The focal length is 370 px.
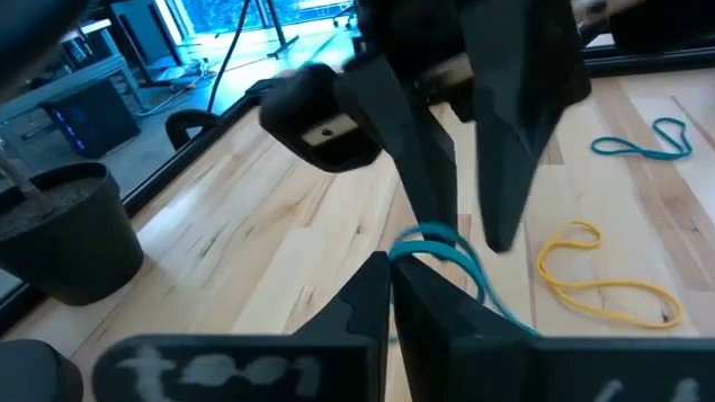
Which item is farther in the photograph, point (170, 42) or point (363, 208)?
point (170, 42)

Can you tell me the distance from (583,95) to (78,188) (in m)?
0.41

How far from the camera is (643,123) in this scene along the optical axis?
395 mm

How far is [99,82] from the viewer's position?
2.66 metres

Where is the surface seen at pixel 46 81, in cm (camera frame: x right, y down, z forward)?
(-224.1, -86.1, 263.0)

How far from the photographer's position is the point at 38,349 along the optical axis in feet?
0.90

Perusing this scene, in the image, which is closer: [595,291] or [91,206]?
[595,291]

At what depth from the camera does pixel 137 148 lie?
105.73 inches

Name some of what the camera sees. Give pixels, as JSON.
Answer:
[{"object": "teal rubber band", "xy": [441, 239]}]

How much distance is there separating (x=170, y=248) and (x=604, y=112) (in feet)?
1.71

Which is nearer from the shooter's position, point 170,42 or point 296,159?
point 296,159

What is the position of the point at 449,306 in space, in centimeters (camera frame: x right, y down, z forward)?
(1.8, 2.0, 7.0)

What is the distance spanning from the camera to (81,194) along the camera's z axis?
1.110 feet

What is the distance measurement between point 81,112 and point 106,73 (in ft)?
1.67

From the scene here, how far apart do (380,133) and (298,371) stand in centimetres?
11.4

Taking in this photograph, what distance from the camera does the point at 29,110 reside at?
2.62m

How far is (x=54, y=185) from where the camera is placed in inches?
14.02

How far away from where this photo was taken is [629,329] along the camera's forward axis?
8.74 inches
